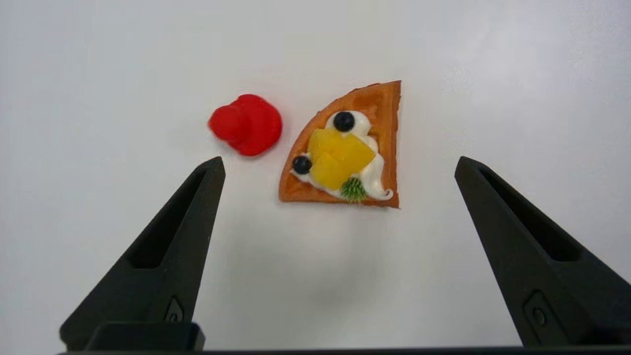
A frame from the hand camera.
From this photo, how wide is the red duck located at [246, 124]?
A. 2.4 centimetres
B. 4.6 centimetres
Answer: B. 4.6 centimetres
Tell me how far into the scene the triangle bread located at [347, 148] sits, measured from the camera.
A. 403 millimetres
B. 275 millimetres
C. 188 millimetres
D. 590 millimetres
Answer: C. 188 millimetres
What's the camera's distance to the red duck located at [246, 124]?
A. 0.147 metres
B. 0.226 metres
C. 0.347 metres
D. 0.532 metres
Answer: B. 0.226 metres
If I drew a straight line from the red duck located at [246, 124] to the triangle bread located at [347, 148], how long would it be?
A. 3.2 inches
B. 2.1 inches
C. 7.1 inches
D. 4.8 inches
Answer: A. 3.2 inches
